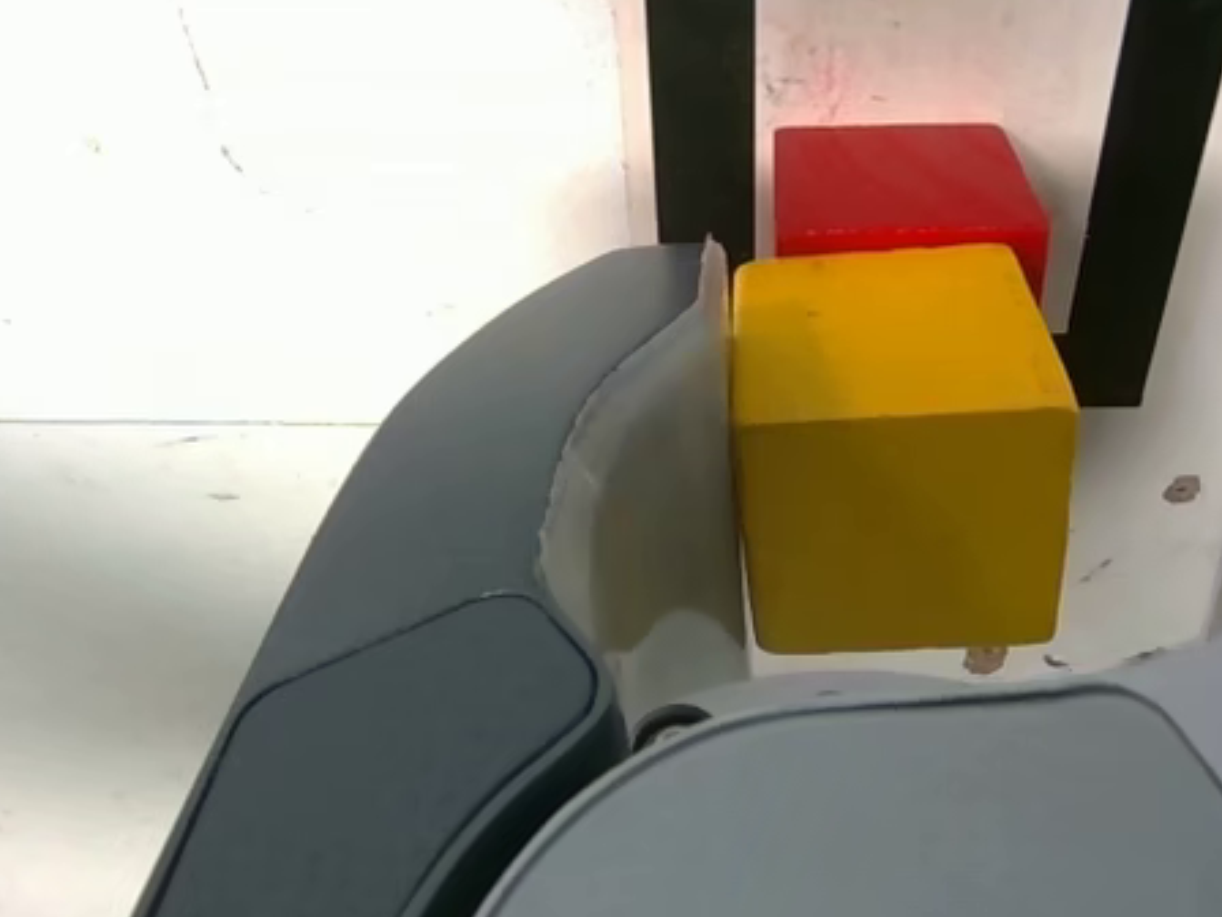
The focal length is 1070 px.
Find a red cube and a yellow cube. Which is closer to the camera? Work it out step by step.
Red cube: pixel (909, 197), depth ≈ 16.3 cm
Yellow cube: pixel (898, 440), depth ≈ 12.3 cm
Depths: 12.3 < 16.3
Answer: yellow cube
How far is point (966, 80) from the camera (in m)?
0.181
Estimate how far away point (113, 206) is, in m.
0.198
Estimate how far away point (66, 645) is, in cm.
26.8
